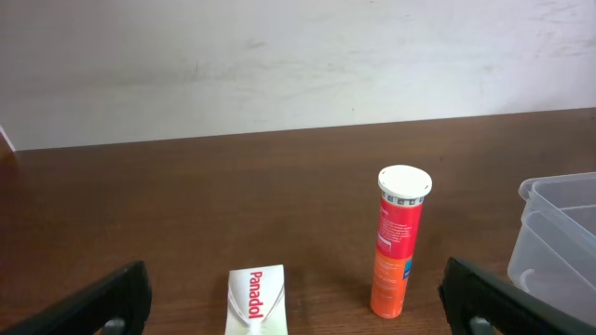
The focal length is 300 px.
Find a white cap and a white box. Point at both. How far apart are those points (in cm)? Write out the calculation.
White cap: at (404, 180), depth ≈ 20.0 cm
White box: at (255, 284), depth ≈ 26.2 cm
Offset in the image plane ≈ 14.2 cm
Depth offset = 26.2 - 20.0 = 6.2 cm
Distance = sqrt(offset in the image plane^2 + depth offset^2) = sqrt(14.2^2 + 6.2^2) = 15.5 cm
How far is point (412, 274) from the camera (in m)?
0.298
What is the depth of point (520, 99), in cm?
62.5
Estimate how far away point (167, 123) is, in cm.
60.5
